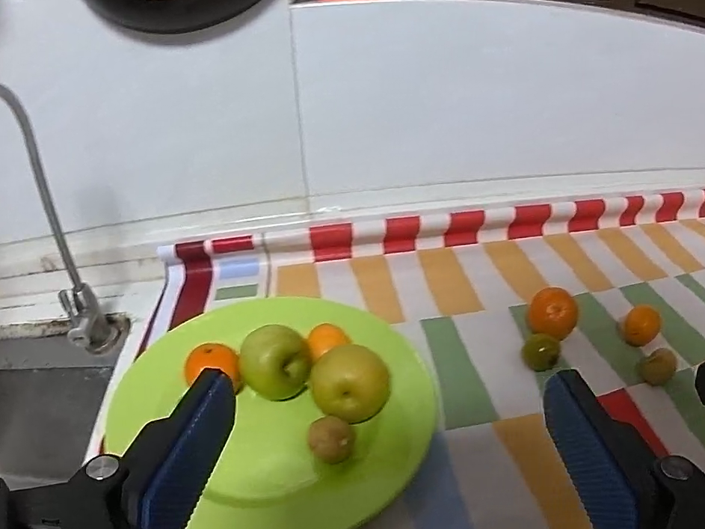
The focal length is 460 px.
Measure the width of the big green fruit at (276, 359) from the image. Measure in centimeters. 4.7 cm.
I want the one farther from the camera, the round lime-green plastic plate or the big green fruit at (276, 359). The big green fruit.
